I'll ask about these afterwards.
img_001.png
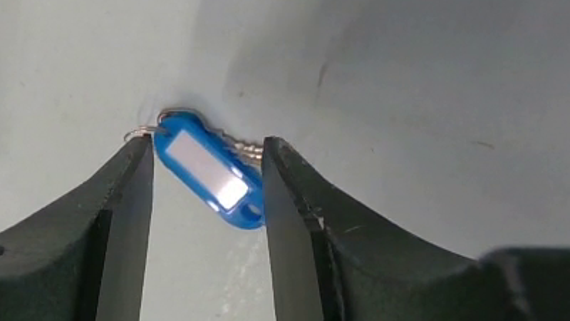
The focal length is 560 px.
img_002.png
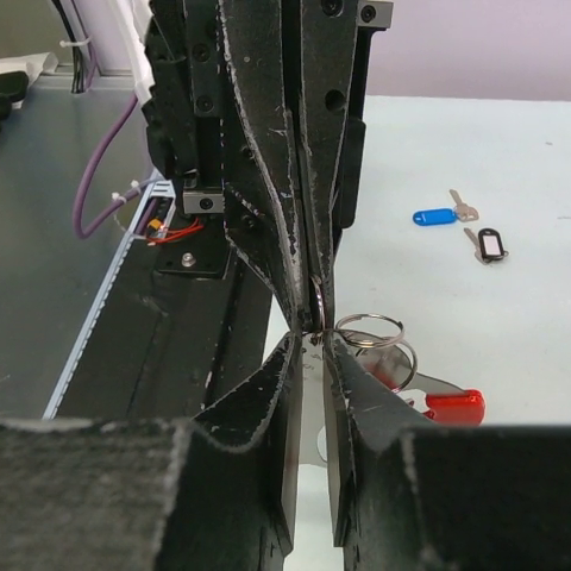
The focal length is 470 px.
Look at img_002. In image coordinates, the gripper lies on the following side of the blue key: left.
